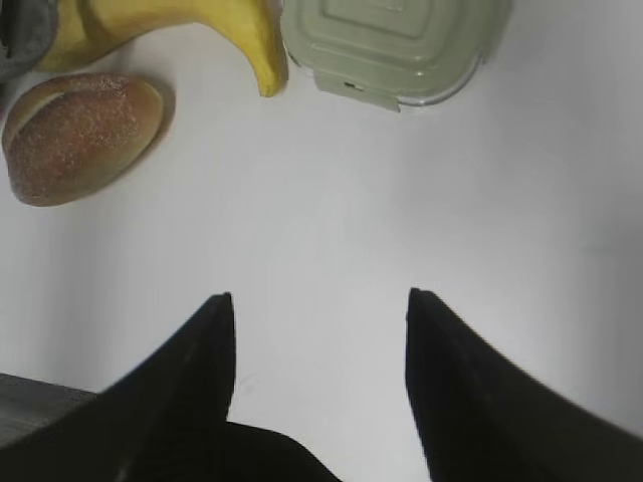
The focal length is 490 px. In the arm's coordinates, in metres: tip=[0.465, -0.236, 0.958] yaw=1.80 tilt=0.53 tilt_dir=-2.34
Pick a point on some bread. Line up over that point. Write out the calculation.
Bread: at (80, 135)
Spot straight below the gripper: (403, 270)
Gap right in the picture: about -0.179 m
Gap up in the picture: about 0.081 m
Picture right, in the arm's axes = (cos(yaw), sin(yaw)) = (cos(1.80), sin(1.80)) = (-0.227, 0.974)
Picture up, in the arm's axes = (-sin(yaw), cos(yaw)) = (-0.974, -0.227)
Move = gap right * picture right + gap up * picture up = -0.179 * (-0.227, 0.974) + 0.081 * (-0.974, -0.227) = (-0.038, -0.193) m
New position = tip + move = (0.465, -0.236) + (-0.038, -0.193) = (0.427, -0.429) m
Distance to move = sqrt((-0.038)^2 + (-0.193)^2) = 0.197 m
Lined up before moving (within 0.02 m)? 0.197 >= 0.02, so no
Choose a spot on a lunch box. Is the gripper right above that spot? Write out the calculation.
Lunch box: at (397, 44)
Spot straight below the gripper: (403, 270)
Gap right in the picture: about 0.004 m
Gap up in the picture: about 0.111 m
Picture right, in the arm's axes = (cos(yaw), sin(yaw)) = (cos(1.80), sin(1.80)) = (-0.227, 0.974)
Picture up, in the arm's axes = (-sin(yaw), cos(yaw)) = (-0.974, -0.227)
Move = gap right * picture right + gap up * picture up = 0.004 * (-0.227, 0.974) + 0.111 * (-0.974, -0.227) = (-0.109, -0.021) m
New position = tip + move = (0.465, -0.236) + (-0.109, -0.021) = (0.356, -0.257) m
Distance to move = sqrt((-0.109)^2 + (-0.021)^2) = 0.111 m
Lined up (within 0.02 m)? 0.111 >= 0.02, so no
